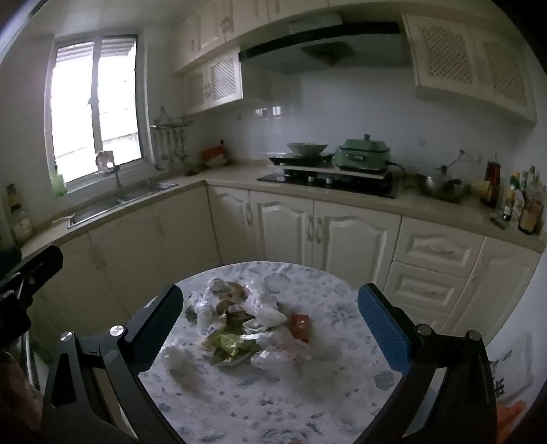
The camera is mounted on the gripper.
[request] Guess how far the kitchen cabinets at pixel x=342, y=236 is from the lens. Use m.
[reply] 0.945m
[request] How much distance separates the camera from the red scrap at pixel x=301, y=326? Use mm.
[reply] 380mm
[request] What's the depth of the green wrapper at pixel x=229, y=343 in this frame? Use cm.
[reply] 32.1cm
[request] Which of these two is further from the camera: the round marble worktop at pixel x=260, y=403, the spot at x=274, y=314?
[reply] the spot at x=274, y=314
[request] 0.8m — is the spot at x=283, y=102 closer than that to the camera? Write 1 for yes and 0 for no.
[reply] 0
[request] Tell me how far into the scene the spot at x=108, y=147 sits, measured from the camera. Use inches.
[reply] 53.8in
